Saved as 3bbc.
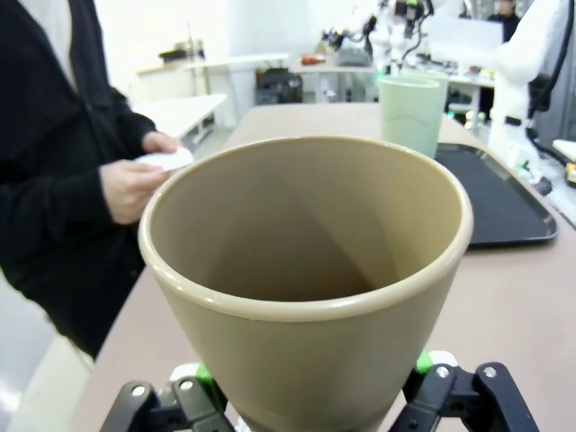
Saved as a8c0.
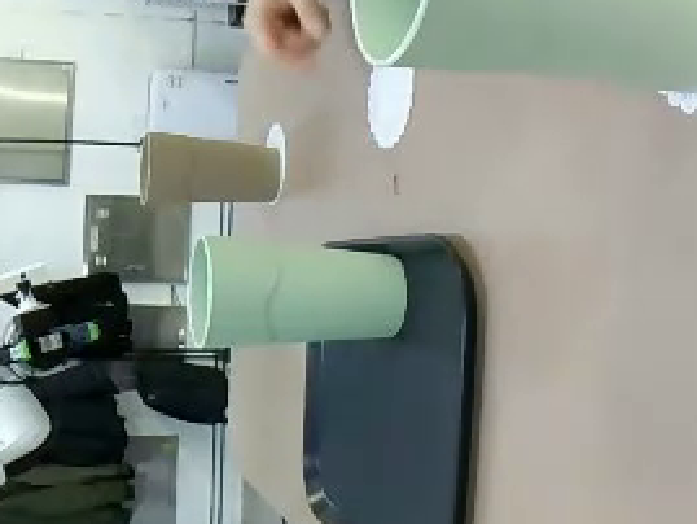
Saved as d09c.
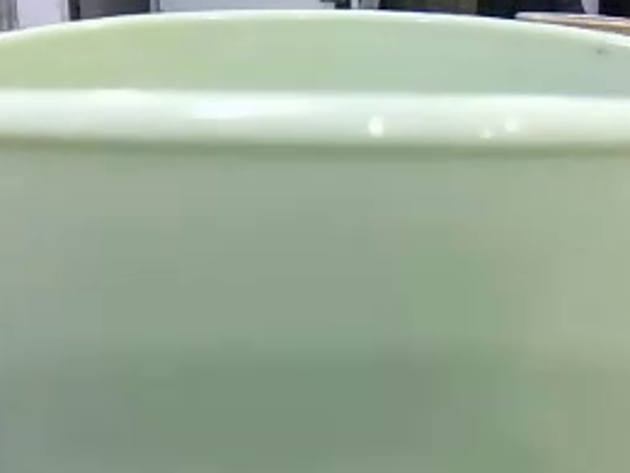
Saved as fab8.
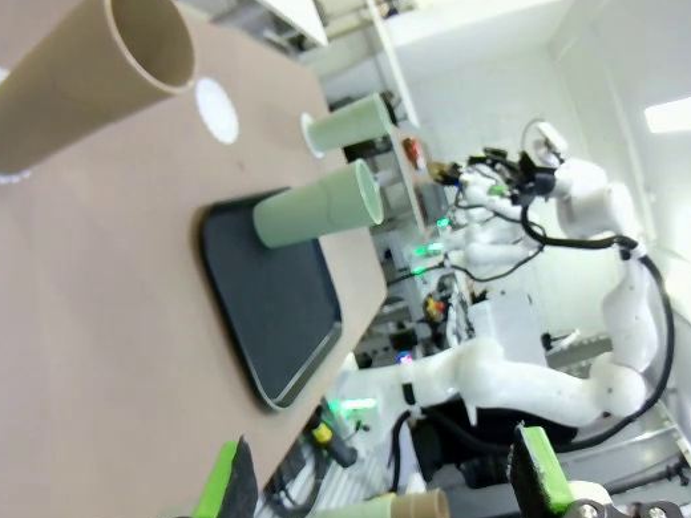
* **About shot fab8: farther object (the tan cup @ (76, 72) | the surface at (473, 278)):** the surface at (473, 278)
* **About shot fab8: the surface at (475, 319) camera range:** 2.67 metres
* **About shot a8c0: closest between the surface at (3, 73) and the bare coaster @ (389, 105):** the bare coaster @ (389, 105)
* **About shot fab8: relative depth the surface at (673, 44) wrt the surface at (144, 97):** 2.22 metres
